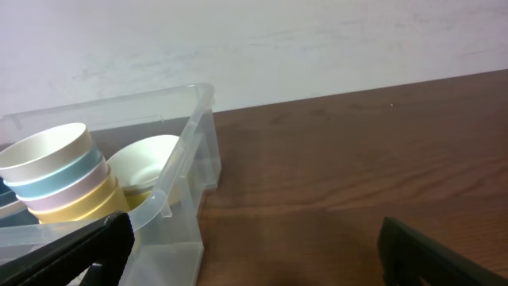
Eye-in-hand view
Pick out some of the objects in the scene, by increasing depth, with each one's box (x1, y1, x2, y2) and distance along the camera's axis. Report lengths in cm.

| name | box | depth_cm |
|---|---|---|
| blue bowl | [4, 144, 102, 198] | 21.0 |
| yellow bowl | [29, 169, 117, 223] | 21.4 |
| clear plastic bin | [0, 83, 221, 286] | 21.5 |
| white bowl | [0, 123, 92, 183] | 23.7 |
| yellow bowl | [73, 180, 130, 221] | 24.3 |
| white bowl | [107, 135, 179, 195] | 38.9 |

